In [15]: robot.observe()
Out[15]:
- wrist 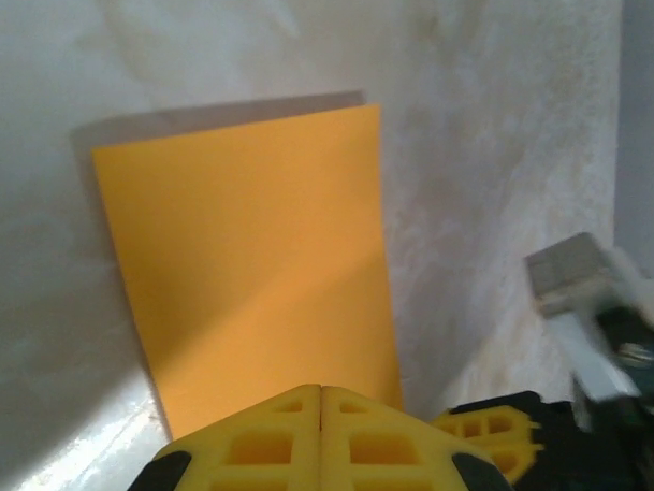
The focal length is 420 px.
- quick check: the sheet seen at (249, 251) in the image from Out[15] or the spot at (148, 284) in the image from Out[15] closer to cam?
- The spot at (148, 284) in the image from Out[15]
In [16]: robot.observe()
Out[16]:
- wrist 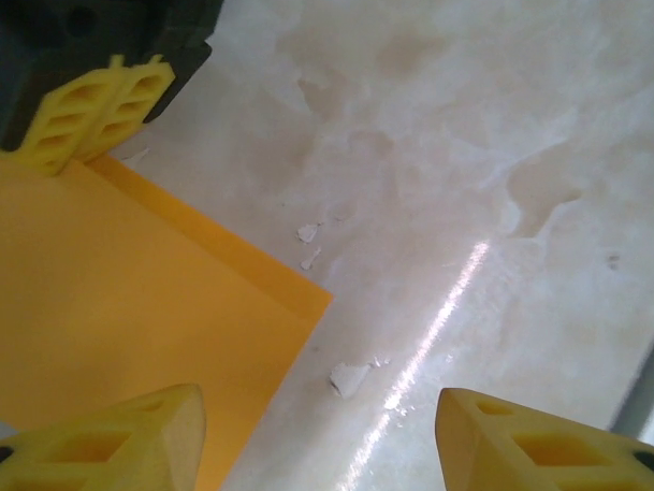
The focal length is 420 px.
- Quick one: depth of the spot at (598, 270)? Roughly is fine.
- 0.18 metres
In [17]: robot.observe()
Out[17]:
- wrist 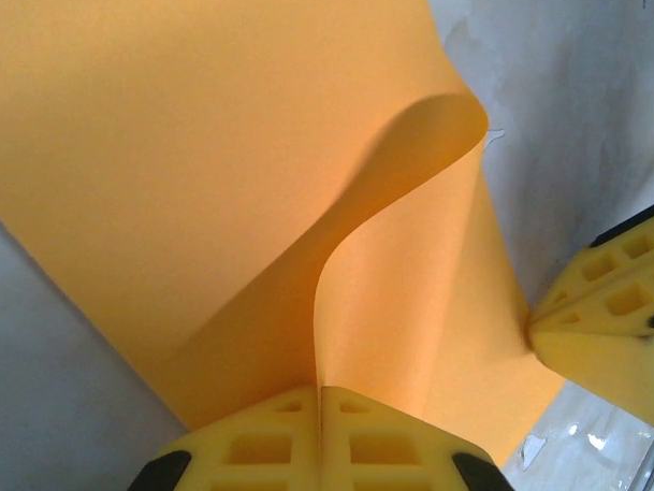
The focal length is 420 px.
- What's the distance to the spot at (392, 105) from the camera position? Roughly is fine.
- 0.10 metres
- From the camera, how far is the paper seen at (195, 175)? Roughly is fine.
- 0.07 metres
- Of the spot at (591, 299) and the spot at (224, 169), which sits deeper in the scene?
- The spot at (591, 299)
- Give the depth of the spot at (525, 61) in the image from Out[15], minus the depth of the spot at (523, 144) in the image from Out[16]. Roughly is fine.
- 0.08 metres
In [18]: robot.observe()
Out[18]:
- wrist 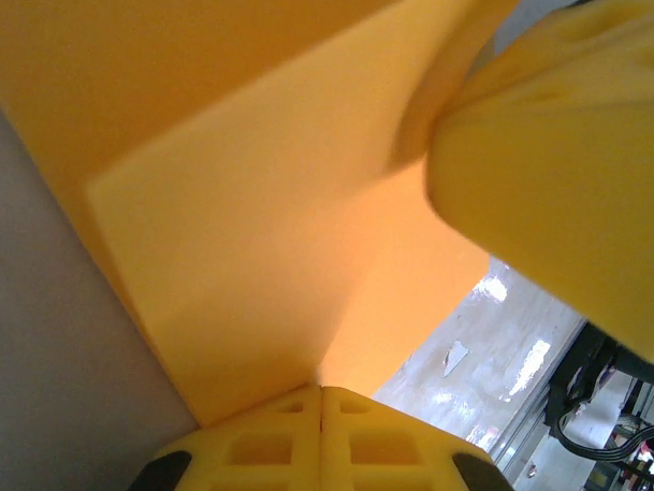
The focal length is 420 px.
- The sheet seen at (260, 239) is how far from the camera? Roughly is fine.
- 0.06 metres
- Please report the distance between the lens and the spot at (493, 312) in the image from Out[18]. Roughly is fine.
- 0.16 metres
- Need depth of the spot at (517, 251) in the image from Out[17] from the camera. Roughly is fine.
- 0.14 metres
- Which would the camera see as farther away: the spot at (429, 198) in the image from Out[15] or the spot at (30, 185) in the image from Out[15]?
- The spot at (429, 198) in the image from Out[15]
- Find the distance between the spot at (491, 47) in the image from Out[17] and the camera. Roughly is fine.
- 0.12 metres
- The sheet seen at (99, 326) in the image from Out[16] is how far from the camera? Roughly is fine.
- 0.13 metres
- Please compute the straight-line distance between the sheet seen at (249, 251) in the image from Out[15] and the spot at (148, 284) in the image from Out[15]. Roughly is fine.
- 0.03 metres
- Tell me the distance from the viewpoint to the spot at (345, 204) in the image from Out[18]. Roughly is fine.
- 0.07 metres
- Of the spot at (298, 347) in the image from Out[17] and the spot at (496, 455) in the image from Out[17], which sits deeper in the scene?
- The spot at (496, 455) in the image from Out[17]
